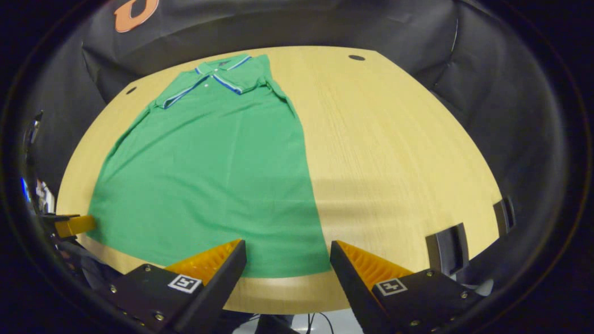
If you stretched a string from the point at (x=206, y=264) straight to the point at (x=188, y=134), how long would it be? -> 24.3 cm
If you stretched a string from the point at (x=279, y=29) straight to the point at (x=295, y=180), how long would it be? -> 62.9 cm
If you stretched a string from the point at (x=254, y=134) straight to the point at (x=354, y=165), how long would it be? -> 14.8 cm
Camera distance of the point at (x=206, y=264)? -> 9.5 cm
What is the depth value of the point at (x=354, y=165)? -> 22.6 cm
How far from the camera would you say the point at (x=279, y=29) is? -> 46.7 cm
